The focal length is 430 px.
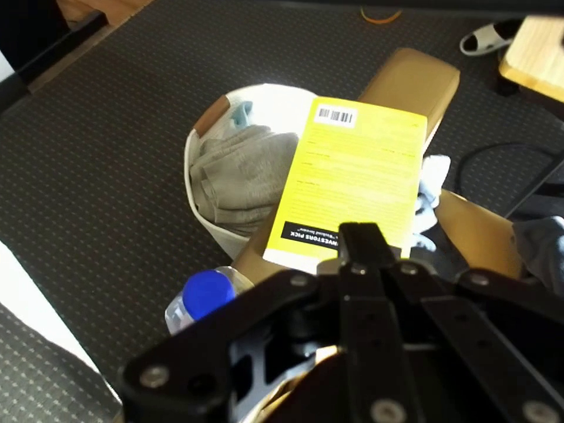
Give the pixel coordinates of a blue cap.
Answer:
[208,294]

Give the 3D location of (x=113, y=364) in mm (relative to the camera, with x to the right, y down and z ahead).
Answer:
(-414, 376, 1059)

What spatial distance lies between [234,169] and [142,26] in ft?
3.38

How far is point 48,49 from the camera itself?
148.3 centimetres

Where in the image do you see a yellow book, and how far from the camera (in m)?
(356, 171), 0.465 m

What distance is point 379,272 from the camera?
0.431ft

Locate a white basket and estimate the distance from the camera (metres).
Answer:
(190, 177), 0.934 metres

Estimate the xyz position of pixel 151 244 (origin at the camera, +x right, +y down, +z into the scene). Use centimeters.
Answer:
(-36.3, 9.1, 120.5)

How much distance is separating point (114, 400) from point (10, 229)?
135.8 cm

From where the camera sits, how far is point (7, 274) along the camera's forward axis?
1.16m

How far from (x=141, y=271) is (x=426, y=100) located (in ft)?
2.90

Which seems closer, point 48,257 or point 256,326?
point 256,326

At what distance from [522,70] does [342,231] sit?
49.6 cm

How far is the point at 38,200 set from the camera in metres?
1.26

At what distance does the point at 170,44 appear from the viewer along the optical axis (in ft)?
5.23

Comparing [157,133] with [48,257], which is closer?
[48,257]

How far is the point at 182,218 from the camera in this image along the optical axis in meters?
1.24

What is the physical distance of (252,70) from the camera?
1.54 m

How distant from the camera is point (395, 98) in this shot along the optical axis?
1.842ft
